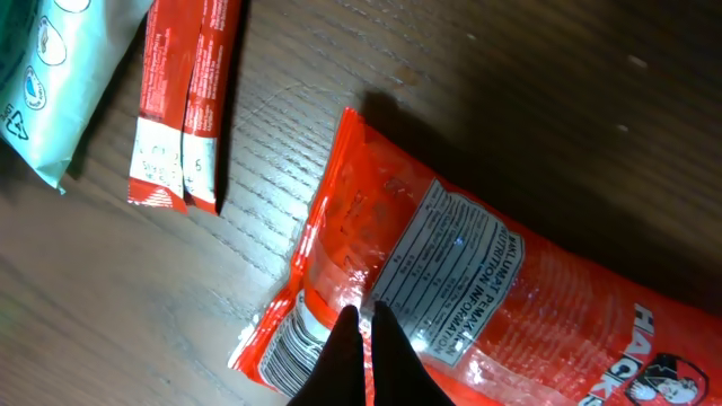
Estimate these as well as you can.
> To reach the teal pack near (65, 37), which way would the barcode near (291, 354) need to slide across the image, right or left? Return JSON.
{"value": "left"}
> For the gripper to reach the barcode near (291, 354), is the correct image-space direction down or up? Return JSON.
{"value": "down"}
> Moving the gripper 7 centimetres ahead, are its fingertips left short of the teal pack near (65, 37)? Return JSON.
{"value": false}
